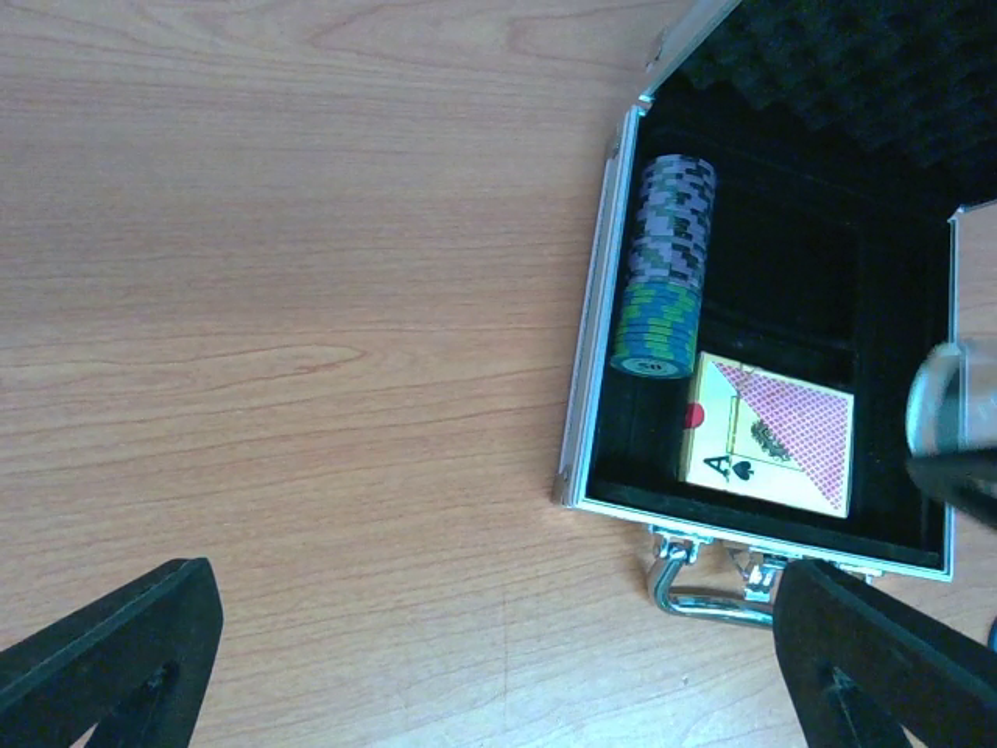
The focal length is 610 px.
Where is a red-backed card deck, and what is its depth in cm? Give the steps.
Location: (767, 435)
Opposite edges: (758, 497), (786, 377)
Size in the image = √((786 − 758)² + (497 − 377)²) = 123 px
Real size ≈ 6.3 cm
Depth = focal length × real size / size in the image = 610 × 6.3 / 123 = 31.2 cm
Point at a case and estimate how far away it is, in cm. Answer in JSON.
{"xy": [843, 117], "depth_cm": 31.1}
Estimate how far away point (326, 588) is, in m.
0.26
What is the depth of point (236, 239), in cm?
28.2
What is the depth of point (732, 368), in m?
0.30
